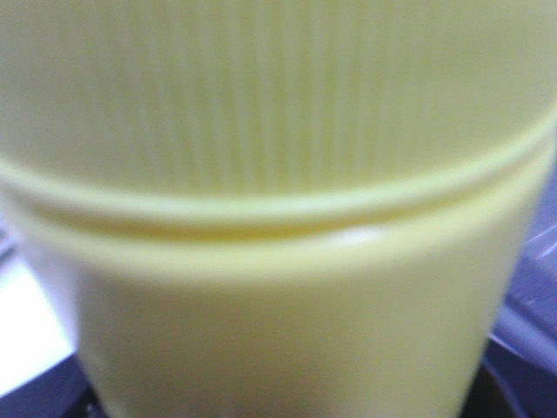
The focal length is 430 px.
[request] how far away is the point at <52, 206> from the point at <384, 229>
Report lengths in cm.
[reply] Straight line: 14.4 centimeters.
[request] Could you estimate how much farther the point at <100, 186> is from the camera than the point at <325, 273>? Report lengths in cm.
[reply] by 4.2 centimeters
[request] Find the real distance, not the image one, between the point at <325, 273> and the point at <168, 86>. Report lengths in cm.
[reply] It comes to 8.6 centimeters.
[request] How far is it from the point at <419, 141> over to the point at <100, 186>? Report lengths in cm.
[reply] Around 14.2 centimeters, point to point.
[request] By how much does the camera's distance to the point at <384, 229> exceed its distance to the point at <168, 86>? Report lengths in cm.
[reply] 3.3 centimeters.
[request] Need the camera-distance difference: the point at <419, 141> minus the point at <228, 340>. Report lengths in cm.
[reply] About 11.4 centimeters.
